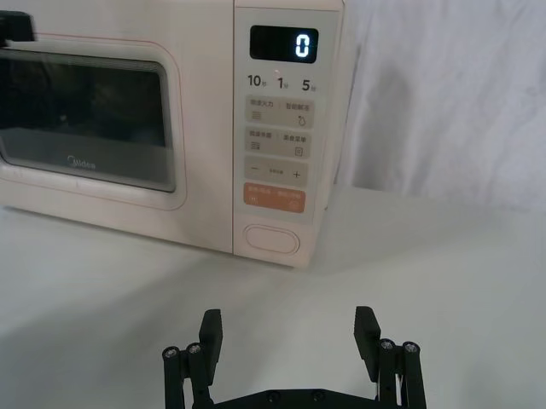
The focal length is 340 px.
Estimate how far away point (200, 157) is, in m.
0.315
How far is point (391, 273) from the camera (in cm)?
36.5
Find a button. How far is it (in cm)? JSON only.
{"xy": [264, 238], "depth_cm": 33.6}
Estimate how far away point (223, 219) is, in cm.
33.9
